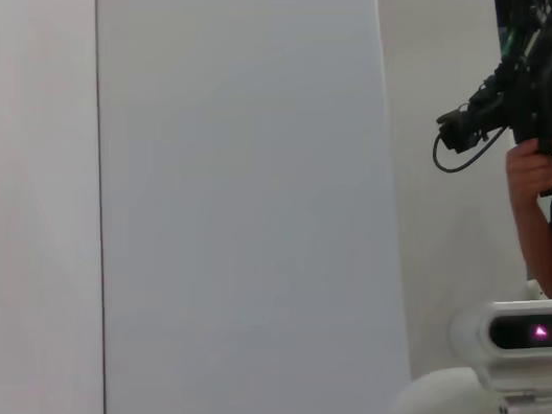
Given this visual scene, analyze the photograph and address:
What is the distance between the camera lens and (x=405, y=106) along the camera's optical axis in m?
1.782

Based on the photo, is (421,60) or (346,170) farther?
(421,60)

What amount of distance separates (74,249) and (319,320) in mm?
313

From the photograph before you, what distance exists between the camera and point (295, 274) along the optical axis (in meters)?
0.805

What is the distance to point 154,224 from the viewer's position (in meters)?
0.840

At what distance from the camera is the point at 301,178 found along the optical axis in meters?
0.820

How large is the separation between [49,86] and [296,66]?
0.304 m

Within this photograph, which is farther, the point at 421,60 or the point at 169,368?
the point at 421,60

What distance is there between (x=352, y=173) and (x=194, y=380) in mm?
331

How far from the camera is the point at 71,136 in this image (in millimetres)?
799

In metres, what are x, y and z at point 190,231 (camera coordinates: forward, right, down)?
(0.831, -0.111, 0.032)

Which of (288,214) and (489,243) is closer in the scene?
(288,214)

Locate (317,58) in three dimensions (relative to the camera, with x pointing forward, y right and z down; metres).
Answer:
(0.837, 0.054, -0.194)

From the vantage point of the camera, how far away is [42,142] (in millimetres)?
735

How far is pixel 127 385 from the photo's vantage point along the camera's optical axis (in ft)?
2.681

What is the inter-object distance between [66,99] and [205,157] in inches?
7.17

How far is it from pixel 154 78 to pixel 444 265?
105.3 centimetres

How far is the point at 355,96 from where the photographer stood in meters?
0.826

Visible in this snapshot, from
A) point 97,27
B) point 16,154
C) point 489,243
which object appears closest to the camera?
point 16,154

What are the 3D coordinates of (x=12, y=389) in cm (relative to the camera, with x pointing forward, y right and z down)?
(63.7, -26.1, 18.1)

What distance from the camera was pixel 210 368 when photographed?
2.639ft

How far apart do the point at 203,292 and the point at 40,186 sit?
235mm

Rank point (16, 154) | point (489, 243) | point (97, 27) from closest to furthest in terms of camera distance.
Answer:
1. point (16, 154)
2. point (97, 27)
3. point (489, 243)
